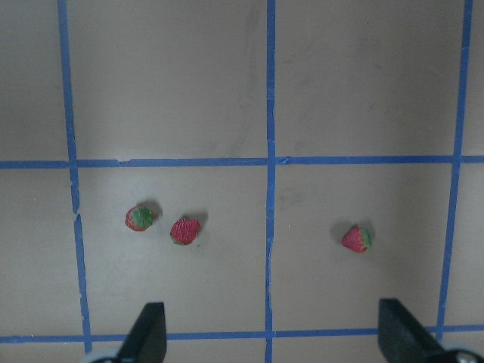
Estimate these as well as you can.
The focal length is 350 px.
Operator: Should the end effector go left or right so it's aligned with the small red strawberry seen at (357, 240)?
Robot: right
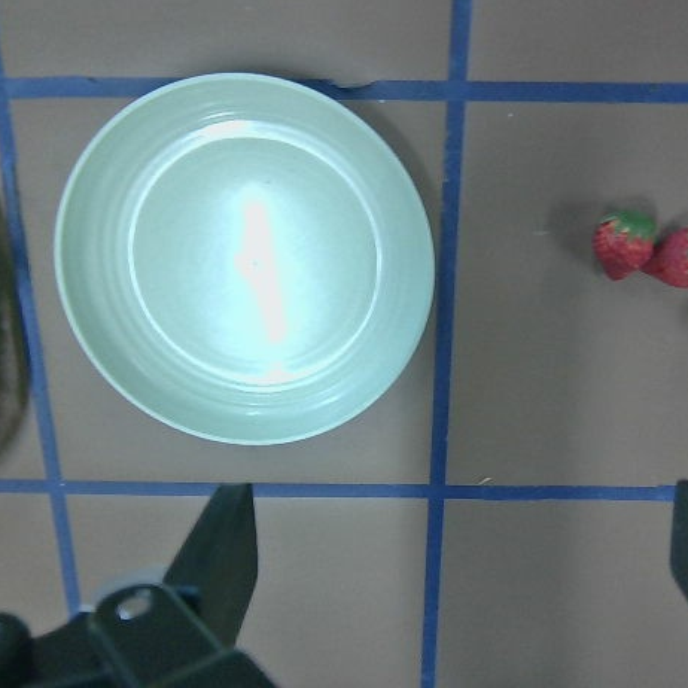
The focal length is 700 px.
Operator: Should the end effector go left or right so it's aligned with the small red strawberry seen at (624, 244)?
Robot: right
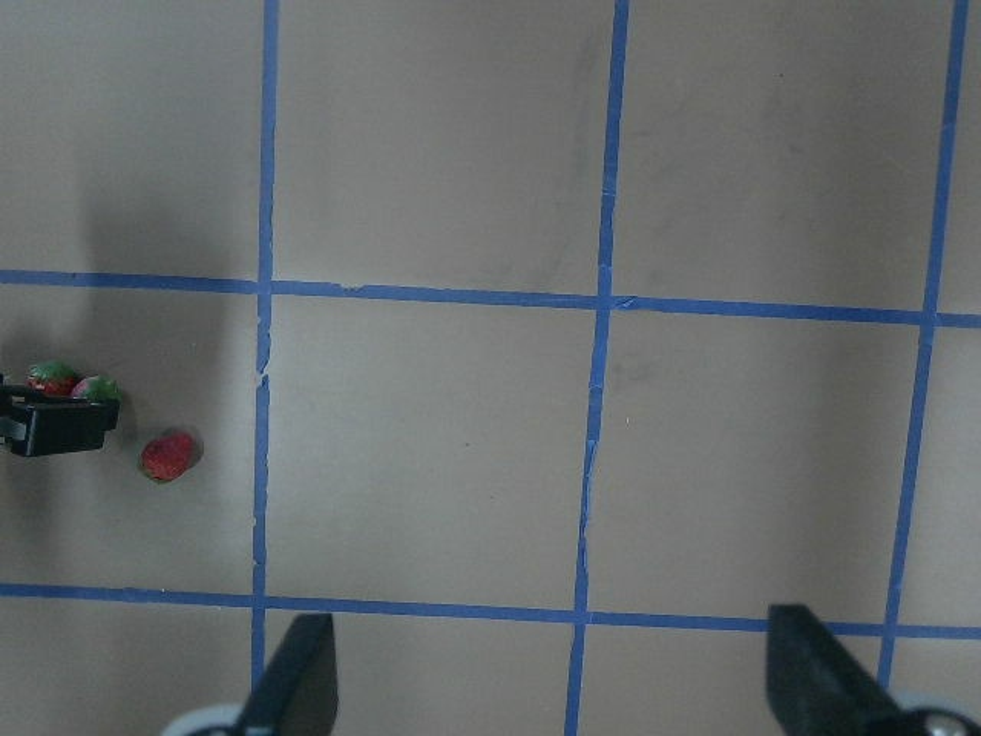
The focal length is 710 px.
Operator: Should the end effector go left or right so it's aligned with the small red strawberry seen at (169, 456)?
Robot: left
